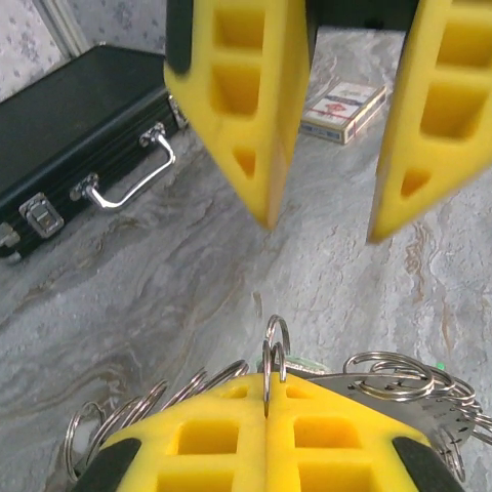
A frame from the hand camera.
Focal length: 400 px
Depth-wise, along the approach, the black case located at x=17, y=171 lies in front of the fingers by 0.298 m.
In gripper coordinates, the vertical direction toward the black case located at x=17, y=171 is down.
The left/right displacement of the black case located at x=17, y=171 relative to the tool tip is 0.231 m to the left.
